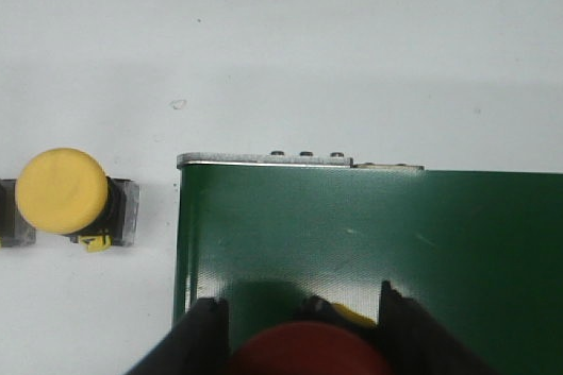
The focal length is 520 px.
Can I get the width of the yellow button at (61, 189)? 3.8 centimeters
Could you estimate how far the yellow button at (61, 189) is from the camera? 22.9 centimeters
